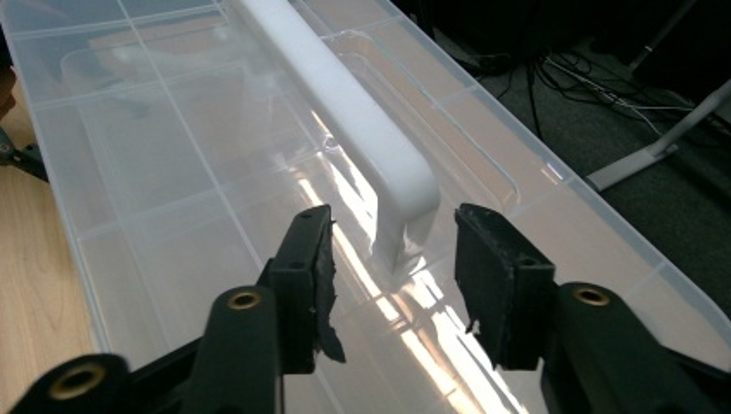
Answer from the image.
depth of the spot at pixel column 581, row 42 (meters) ... 1.83
the spot at pixel column 695, row 192 distance to camera (meters) ... 1.38
farthest of the spot at pixel column 612, row 304 and the spot at pixel column 692, row 116 ... spot at pixel column 692, row 116
the spot at pixel column 580, row 76 distance to camera (meters) ... 1.67
lens-to-spot at pixel column 216, row 356 distance (meters) ... 0.06
the spot at pixel column 692, row 116 to the spot at pixel column 612, row 304 straight line (meters) ... 1.65
the spot at pixel column 695, row 192 to the spot at pixel column 581, row 42 straight line (meters) ... 0.89
